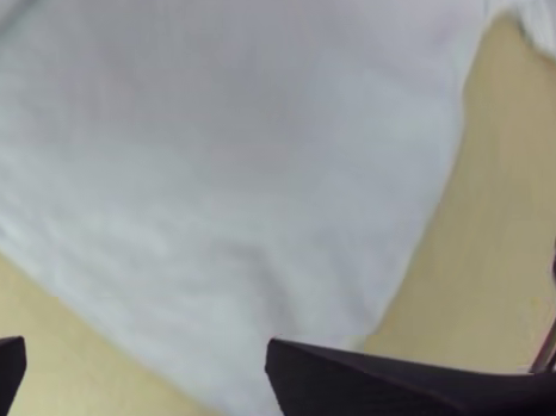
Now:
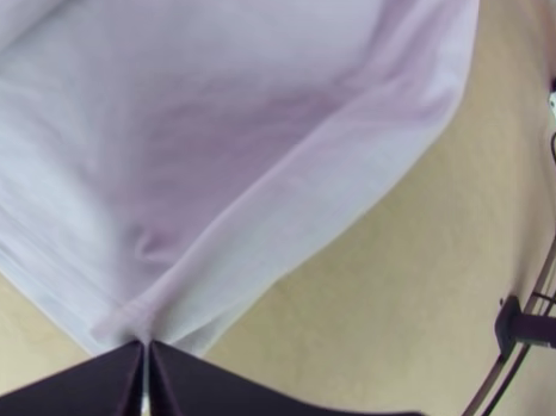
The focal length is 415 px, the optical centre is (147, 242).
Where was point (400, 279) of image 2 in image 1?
[436, 224]
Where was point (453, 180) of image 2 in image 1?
[485, 111]
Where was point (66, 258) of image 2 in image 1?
[65, 233]
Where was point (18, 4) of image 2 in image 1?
out of view
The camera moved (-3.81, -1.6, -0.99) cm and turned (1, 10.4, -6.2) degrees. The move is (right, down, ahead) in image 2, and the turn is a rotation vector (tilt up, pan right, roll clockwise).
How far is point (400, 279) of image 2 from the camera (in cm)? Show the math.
In image 1: (436, 224)
Lens distortion: too large to triangulate
Estimated depth ≈ 24.9 cm
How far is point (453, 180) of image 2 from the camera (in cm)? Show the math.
In image 1: (485, 111)
Lens distortion: too large to triangulate
Estimated depth ≈ 26.3 cm
